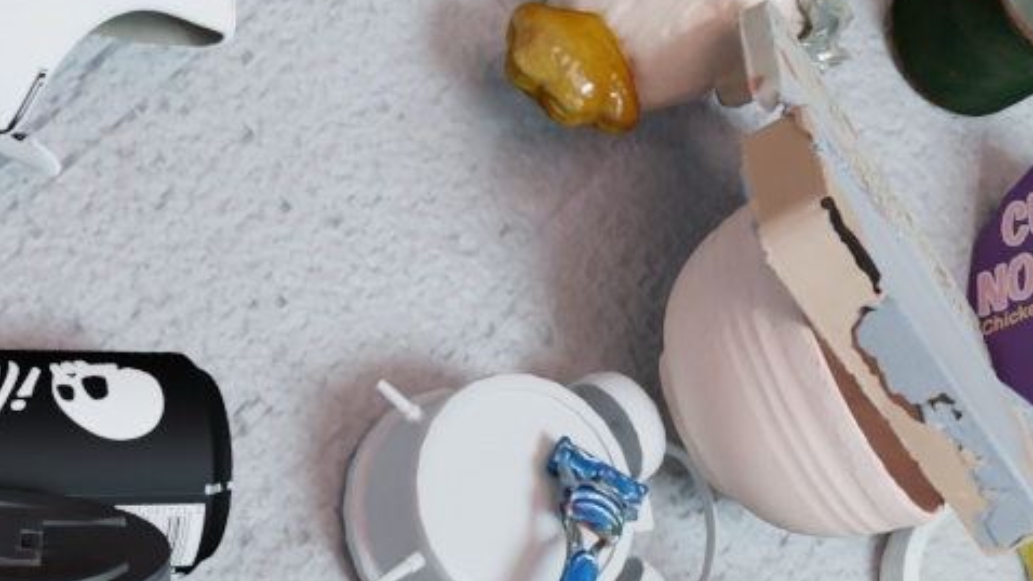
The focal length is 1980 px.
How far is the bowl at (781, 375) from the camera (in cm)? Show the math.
Edge pixels: (713, 230), (911, 528)
Actual size ~ 14.5 cm
Size in pixels = sqrt((911 - 713)**2 + (528 - 230)**2) = 358 px
Distance = focal length * actual size / size in pixels = 1980 * 14.5 / 358 = 80.2 cm
